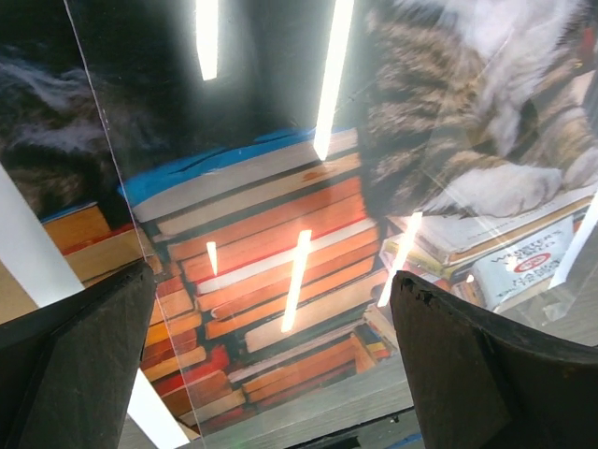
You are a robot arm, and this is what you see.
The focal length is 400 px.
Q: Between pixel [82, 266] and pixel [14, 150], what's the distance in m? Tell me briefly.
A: About 0.046 meters, straight-line.
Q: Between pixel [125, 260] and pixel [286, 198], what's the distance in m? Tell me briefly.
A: About 0.063 meters, straight-line.
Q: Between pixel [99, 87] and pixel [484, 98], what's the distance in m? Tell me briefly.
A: About 0.138 meters, straight-line.
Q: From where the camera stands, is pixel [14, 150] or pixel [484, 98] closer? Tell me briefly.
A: Closer: pixel [14, 150]
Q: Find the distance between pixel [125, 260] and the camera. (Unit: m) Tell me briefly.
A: About 0.143 meters from the camera.
